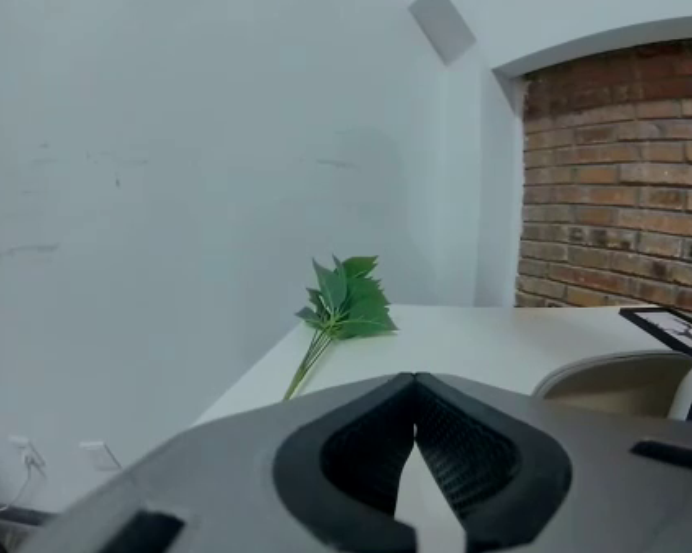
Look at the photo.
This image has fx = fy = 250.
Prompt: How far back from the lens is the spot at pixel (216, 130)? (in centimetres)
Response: 46.6 centimetres.

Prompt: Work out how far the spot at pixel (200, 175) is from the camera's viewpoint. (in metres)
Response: 0.477 metres.

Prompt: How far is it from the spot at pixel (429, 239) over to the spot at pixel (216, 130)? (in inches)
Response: 24.6 inches.

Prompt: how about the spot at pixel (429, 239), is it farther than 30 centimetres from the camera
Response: Yes.

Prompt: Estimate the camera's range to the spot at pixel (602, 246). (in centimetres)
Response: 42.5 centimetres.

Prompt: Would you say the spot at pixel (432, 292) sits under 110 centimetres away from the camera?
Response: Yes.

